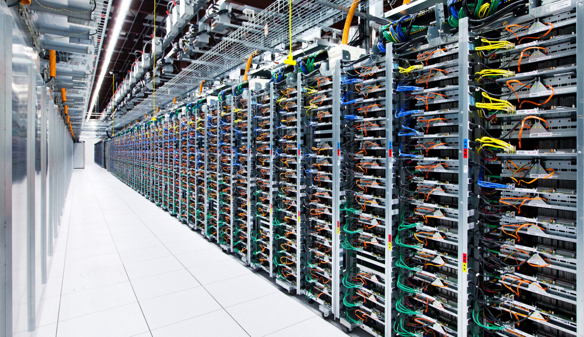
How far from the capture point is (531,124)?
1.67 metres

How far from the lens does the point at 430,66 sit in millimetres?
2004

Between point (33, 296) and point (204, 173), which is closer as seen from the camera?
point (33, 296)

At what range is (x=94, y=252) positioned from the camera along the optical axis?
4.55 metres

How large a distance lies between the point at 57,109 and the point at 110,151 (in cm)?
1592

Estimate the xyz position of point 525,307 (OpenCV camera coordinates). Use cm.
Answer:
(127, 76, 164)

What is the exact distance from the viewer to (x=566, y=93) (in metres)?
1.52

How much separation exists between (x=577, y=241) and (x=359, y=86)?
172 centimetres

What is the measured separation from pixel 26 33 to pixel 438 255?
4715mm

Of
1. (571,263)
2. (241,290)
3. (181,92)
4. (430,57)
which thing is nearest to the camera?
(571,263)

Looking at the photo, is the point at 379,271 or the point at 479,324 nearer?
the point at 479,324

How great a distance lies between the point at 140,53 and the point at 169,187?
5576mm

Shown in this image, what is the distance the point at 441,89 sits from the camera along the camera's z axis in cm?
193

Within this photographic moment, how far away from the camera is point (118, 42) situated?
29.1 feet

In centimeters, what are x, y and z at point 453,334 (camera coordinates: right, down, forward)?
(104, 107, 193)

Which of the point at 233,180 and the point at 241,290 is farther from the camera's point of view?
the point at 233,180

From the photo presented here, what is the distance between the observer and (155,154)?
8.46 meters

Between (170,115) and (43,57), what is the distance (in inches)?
107

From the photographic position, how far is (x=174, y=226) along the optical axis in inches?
243

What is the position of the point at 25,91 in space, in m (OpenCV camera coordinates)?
(-2.11, -0.61, 2.37)

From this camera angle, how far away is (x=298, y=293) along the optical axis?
10.2 ft

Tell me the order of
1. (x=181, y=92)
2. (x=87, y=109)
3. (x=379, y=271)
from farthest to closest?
1. (x=87, y=109)
2. (x=181, y=92)
3. (x=379, y=271)

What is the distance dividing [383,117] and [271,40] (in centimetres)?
210
